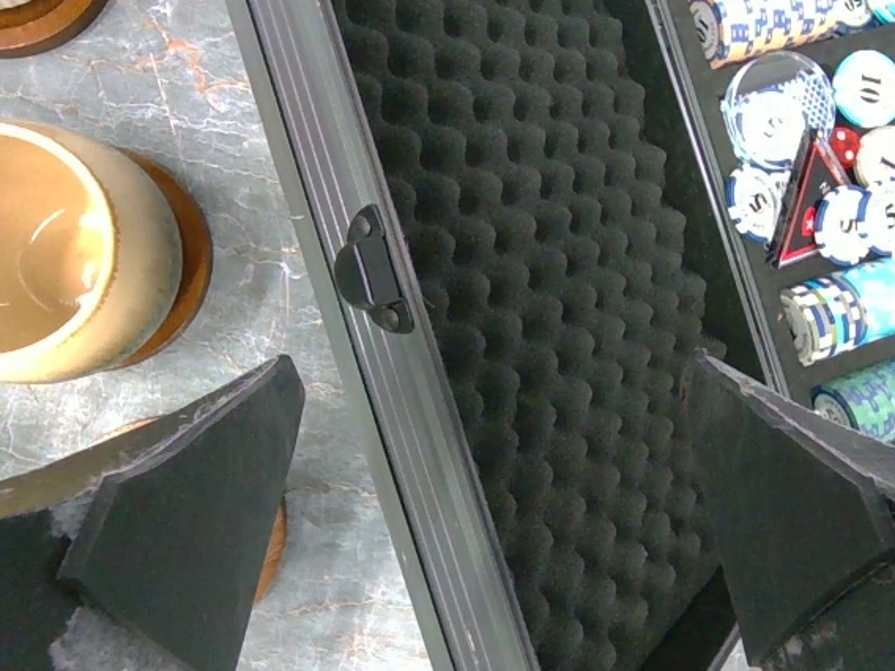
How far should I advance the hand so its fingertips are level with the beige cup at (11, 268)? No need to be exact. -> 0.11 m or so.
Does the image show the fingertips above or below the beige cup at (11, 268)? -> The fingertips appear below the beige cup at (11, 268) in the image.
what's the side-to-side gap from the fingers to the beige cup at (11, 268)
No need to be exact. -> That's 0.21 m left.
